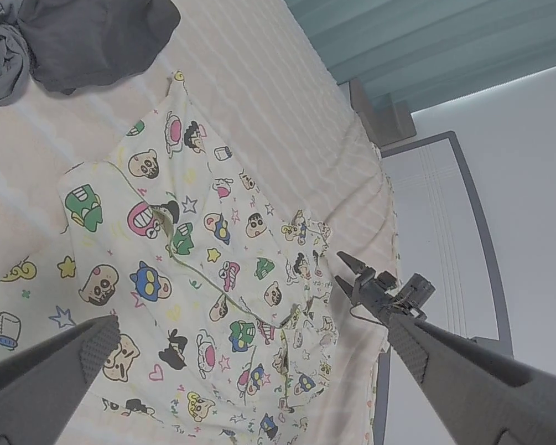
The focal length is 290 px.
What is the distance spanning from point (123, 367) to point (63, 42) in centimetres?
35.0

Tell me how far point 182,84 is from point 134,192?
21.8 centimetres

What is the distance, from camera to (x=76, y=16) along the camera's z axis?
20.9 cm

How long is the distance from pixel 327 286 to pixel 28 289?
0.587 metres

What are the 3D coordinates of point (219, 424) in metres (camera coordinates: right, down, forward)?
(-0.077, 0.289, 0.365)

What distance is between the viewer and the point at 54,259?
23.3 cm

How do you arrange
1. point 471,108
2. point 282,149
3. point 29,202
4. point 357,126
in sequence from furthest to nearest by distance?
1. point 471,108
2. point 357,126
3. point 282,149
4. point 29,202

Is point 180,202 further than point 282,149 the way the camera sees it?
No

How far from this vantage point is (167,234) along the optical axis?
336 mm

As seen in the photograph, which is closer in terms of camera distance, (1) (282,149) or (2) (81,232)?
(2) (81,232)

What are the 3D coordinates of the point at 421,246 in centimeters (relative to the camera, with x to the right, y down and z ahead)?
(61.2, 11.1, 117.3)

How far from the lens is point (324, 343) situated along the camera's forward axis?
0.629 meters

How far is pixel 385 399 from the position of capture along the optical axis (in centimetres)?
90.5

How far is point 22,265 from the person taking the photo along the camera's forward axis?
0.679ft

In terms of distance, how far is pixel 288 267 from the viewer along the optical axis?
55.3 centimetres

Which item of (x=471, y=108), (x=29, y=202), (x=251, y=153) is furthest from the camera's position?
(x=471, y=108)

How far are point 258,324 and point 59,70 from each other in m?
0.450

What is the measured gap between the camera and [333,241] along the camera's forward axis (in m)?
0.786

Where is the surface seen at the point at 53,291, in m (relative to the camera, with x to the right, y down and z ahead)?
(-0.209, 0.073, 0.225)

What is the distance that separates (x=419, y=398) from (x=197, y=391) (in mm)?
877

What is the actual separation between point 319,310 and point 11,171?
0.592 meters

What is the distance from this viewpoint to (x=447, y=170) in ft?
4.231
